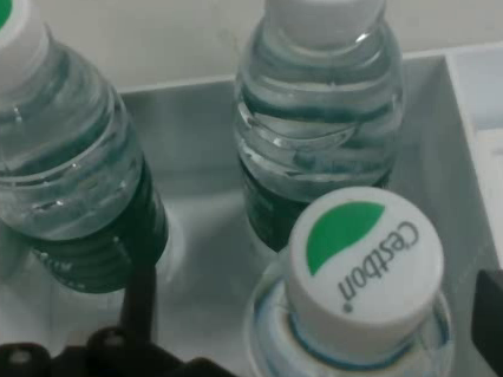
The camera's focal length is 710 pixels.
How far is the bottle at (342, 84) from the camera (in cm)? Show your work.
Actual span ≈ 5.3 cm
Edge pixels: (236, 84), (402, 84)
Span in pixels = 402 − 236 = 166 px
Depth = focal length × actual span / span in pixels = 710 × 5.3 / 166 = 22.7 cm
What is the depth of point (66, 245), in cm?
26.8
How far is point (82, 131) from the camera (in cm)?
23.1
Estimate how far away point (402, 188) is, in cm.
35.5
